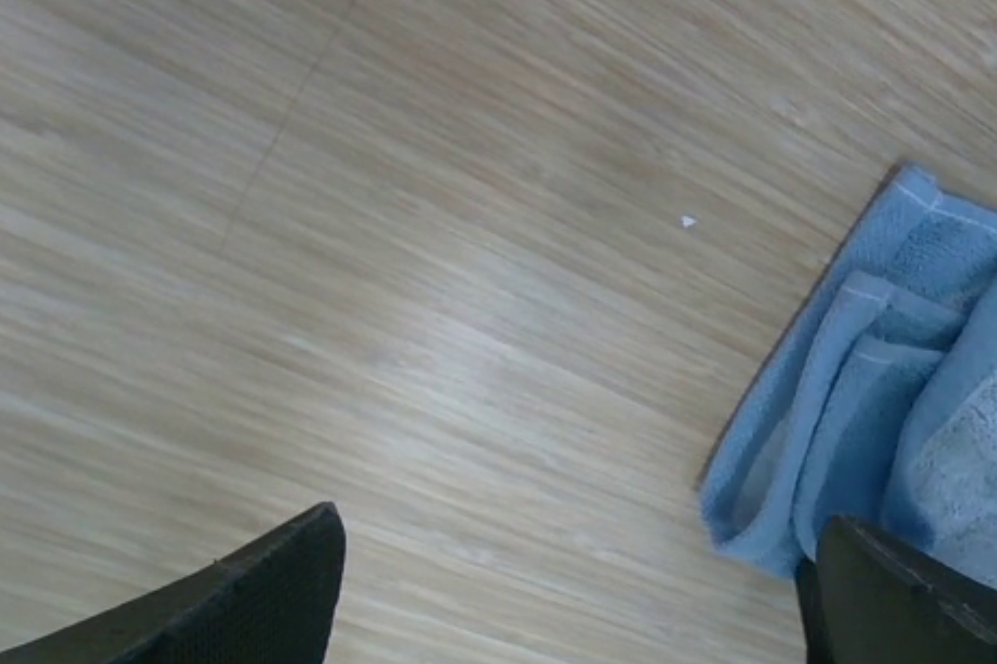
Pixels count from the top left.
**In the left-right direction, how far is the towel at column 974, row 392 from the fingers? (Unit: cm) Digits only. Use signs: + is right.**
12.6

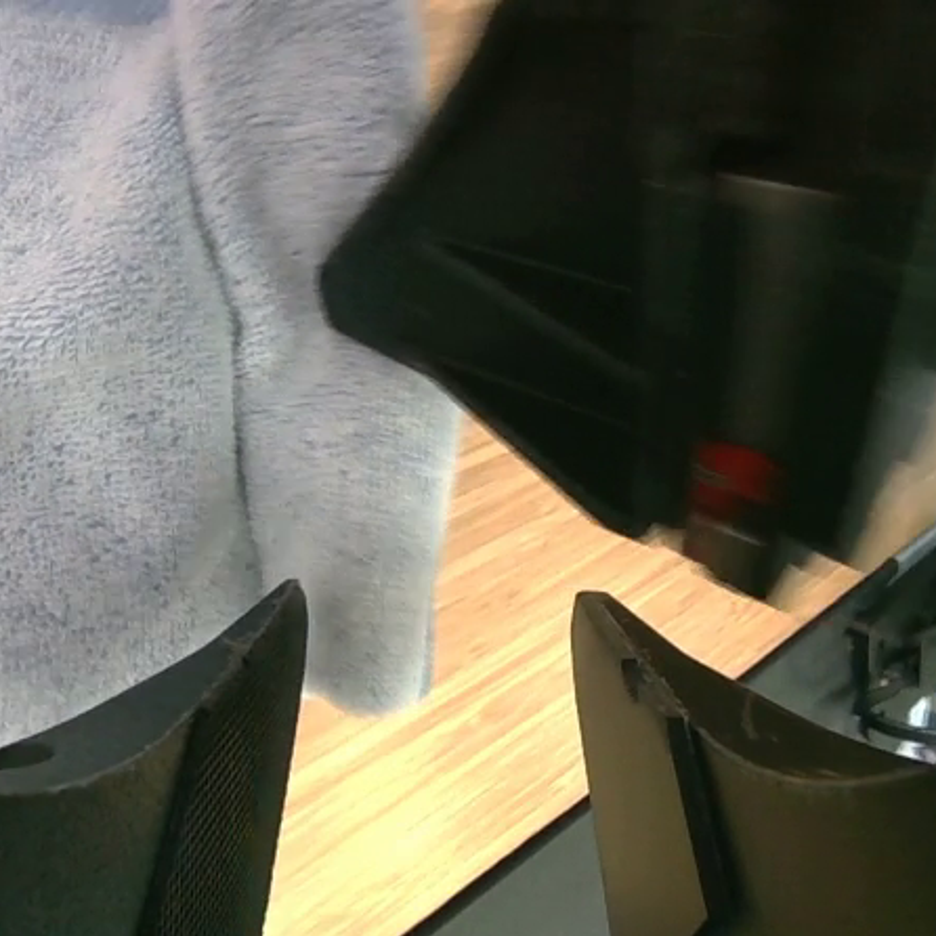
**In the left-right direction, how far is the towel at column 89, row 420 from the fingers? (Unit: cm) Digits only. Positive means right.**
-7.0

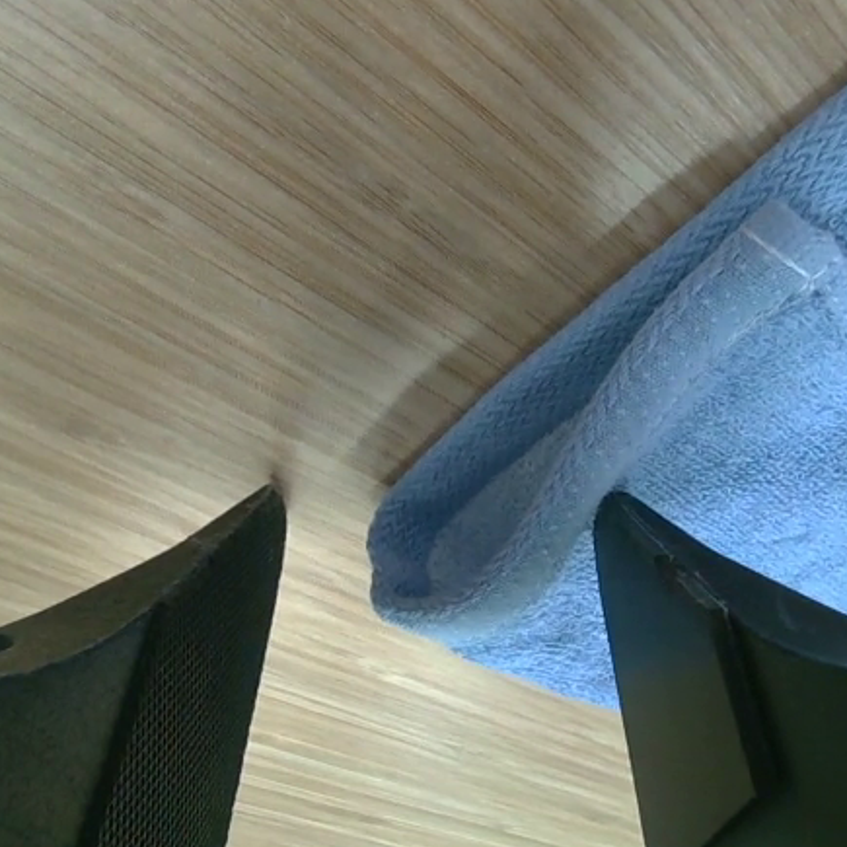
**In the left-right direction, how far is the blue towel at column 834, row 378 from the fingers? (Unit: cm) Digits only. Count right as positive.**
7.1

